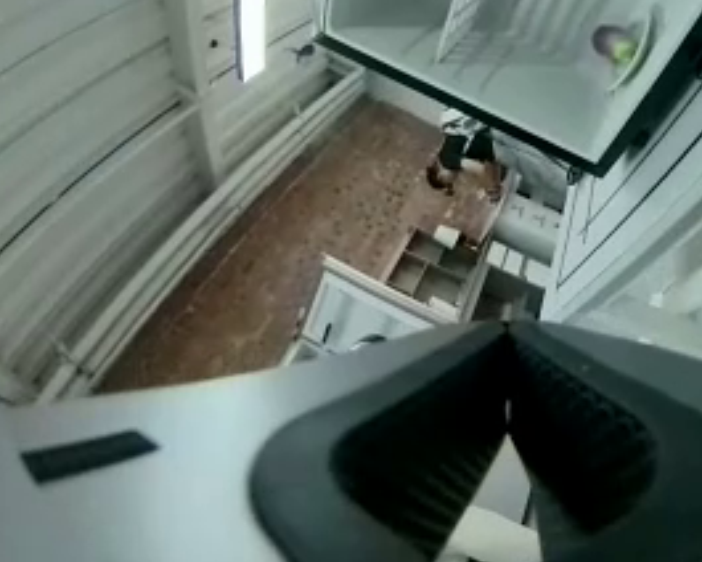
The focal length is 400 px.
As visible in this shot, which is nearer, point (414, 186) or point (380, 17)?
point (380, 17)

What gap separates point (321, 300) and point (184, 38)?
1616mm

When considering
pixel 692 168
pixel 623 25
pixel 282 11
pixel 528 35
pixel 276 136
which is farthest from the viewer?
pixel 276 136

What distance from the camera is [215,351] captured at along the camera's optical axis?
3041 mm

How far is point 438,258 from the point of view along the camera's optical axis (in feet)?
10.822

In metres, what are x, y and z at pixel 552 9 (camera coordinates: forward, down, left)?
(0.457, -0.407, -0.285)

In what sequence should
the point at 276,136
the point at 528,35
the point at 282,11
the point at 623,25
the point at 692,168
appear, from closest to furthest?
the point at 692,168
the point at 623,25
the point at 528,35
the point at 282,11
the point at 276,136

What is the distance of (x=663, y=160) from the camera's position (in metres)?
0.334

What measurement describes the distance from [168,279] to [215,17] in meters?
1.698

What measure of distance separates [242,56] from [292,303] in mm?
1719

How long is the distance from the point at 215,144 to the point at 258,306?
1.170 m

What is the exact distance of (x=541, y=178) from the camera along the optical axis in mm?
2956

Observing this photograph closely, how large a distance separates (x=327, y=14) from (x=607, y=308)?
0.591 m

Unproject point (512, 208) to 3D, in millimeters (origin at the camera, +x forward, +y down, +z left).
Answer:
(2905, -520, -1215)

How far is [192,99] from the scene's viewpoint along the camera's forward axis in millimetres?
2472

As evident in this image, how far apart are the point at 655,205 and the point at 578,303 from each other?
0.206 metres

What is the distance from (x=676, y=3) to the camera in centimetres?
26.4

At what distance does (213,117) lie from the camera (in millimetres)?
2680

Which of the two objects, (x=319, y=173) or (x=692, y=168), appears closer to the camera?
(x=692, y=168)

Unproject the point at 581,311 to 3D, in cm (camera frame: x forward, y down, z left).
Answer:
(53.4, 6.3, -32.2)

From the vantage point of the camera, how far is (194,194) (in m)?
3.264

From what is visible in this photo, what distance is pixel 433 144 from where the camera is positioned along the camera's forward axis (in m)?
3.735

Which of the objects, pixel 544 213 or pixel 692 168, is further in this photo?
pixel 544 213
